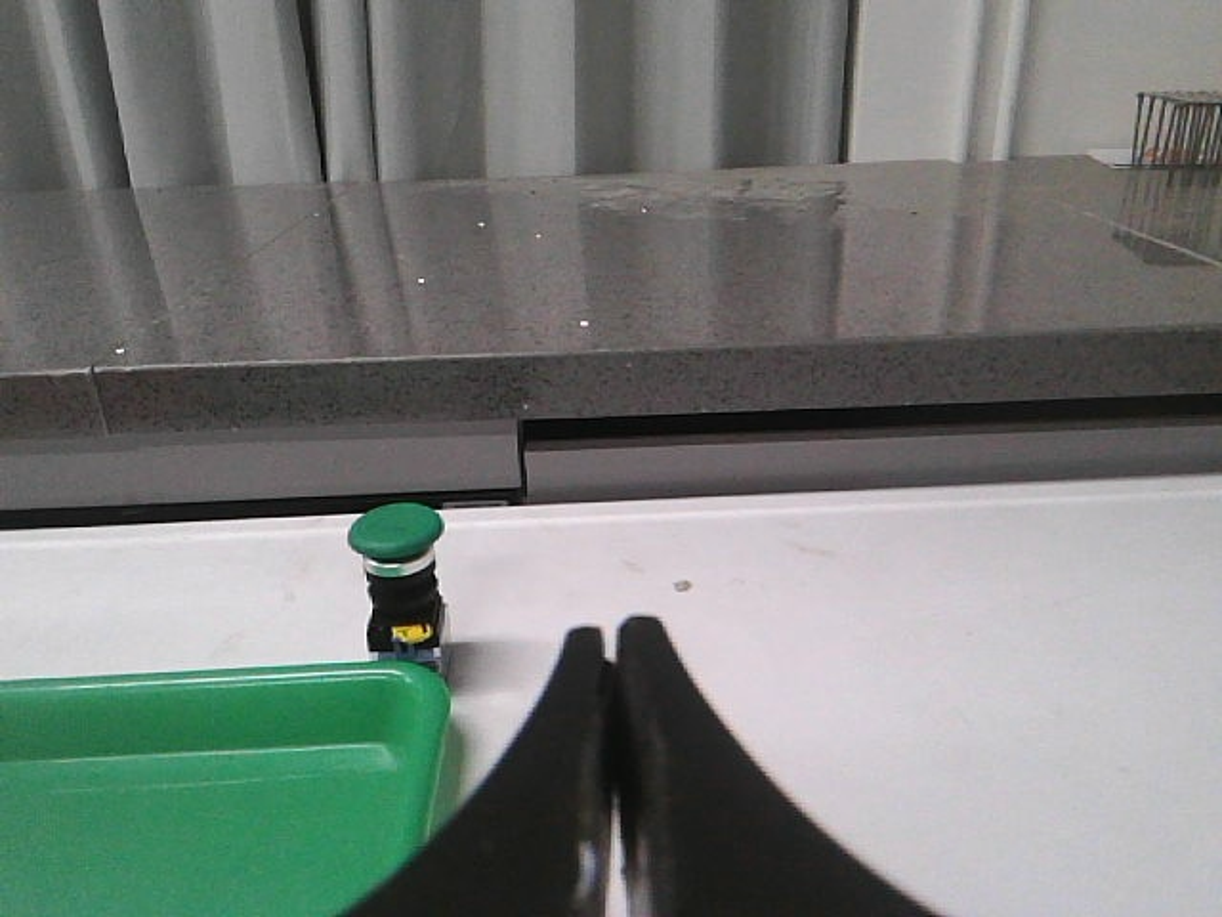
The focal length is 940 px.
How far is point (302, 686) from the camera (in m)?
0.377
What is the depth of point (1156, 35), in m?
1.049
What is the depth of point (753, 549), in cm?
50.6
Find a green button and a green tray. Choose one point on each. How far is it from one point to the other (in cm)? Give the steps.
Green button: pixel (392, 533), depth ~ 38.1 cm
Green tray: pixel (249, 791), depth ~ 36.0 cm
Offset in the image plane ~ 10.7 cm
Depth offset = 38.1 - 36.0 = 2.1 cm
Distance = sqrt(offset in the image plane**2 + depth offset**2) = sqrt(10.7**2 + 2.1**2) = 10.9 cm
